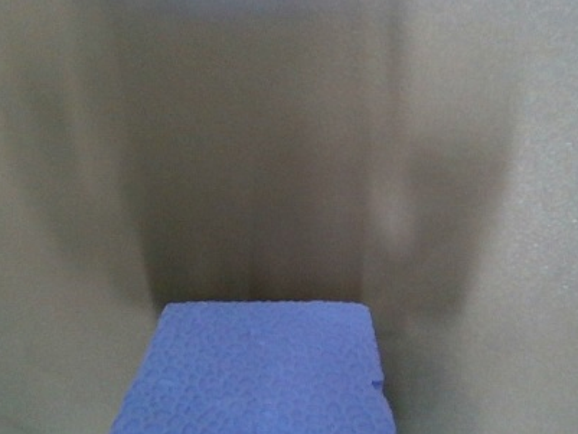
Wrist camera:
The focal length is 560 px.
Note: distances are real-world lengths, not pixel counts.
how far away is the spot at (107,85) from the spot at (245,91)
42 millimetres

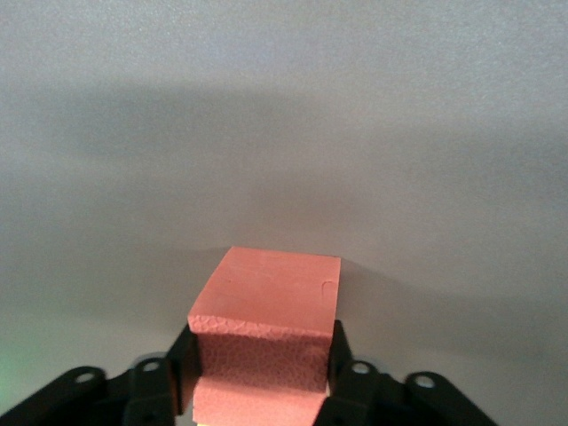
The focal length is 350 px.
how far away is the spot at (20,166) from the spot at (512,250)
260 millimetres

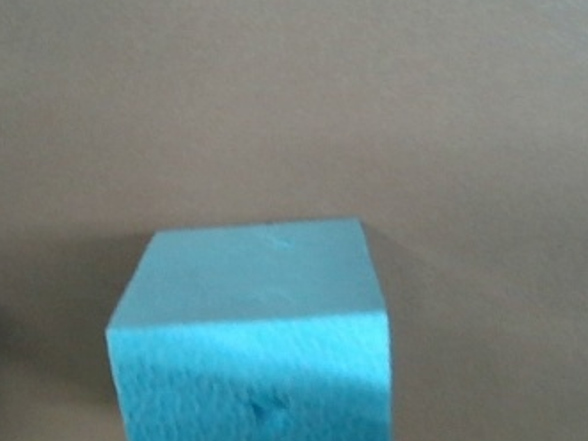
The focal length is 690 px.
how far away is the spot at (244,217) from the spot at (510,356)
91 millimetres

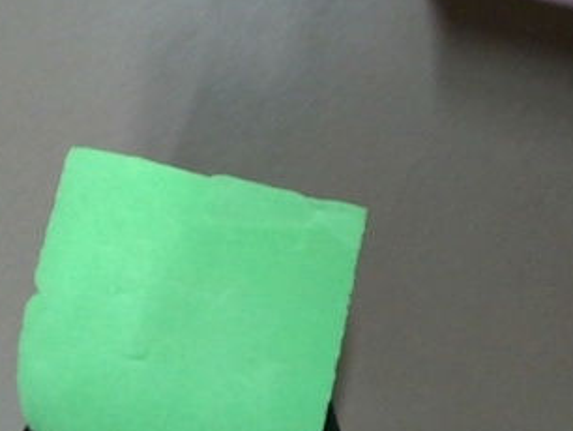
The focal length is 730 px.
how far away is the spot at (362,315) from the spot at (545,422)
65 millimetres

